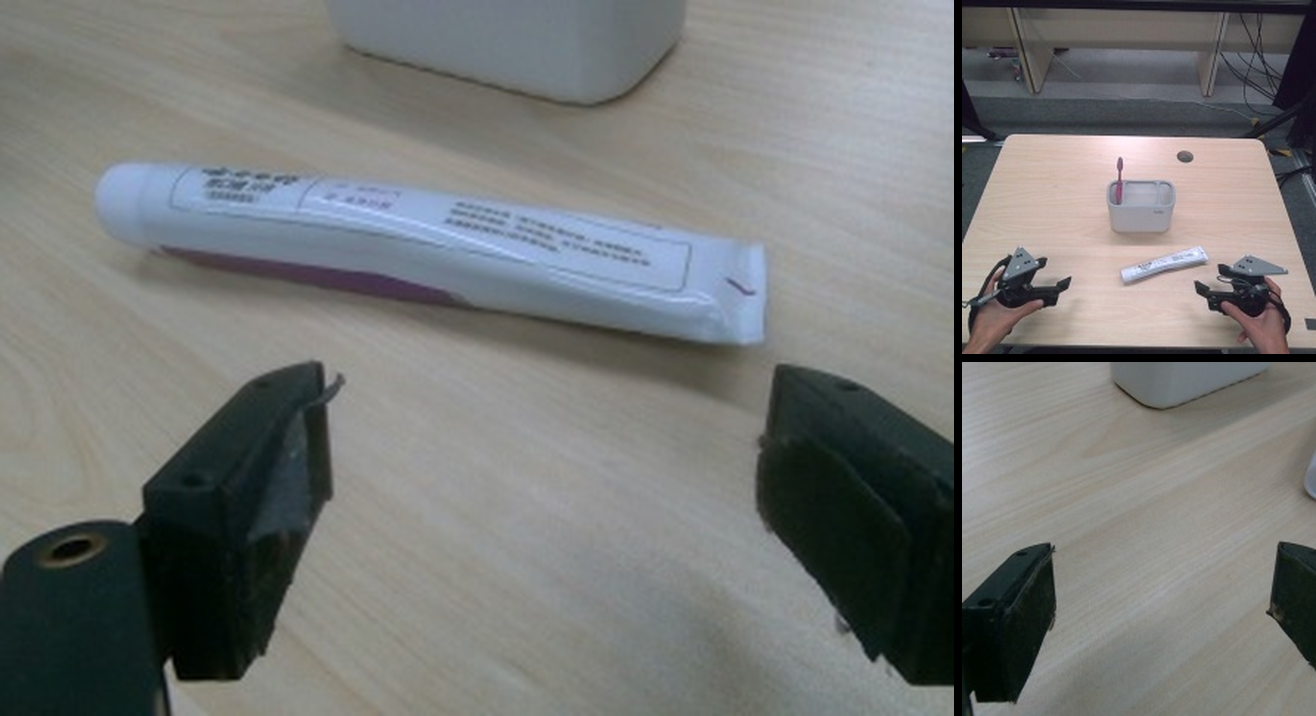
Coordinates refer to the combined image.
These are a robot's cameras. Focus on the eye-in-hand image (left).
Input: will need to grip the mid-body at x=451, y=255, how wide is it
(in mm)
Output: 24 millimetres.
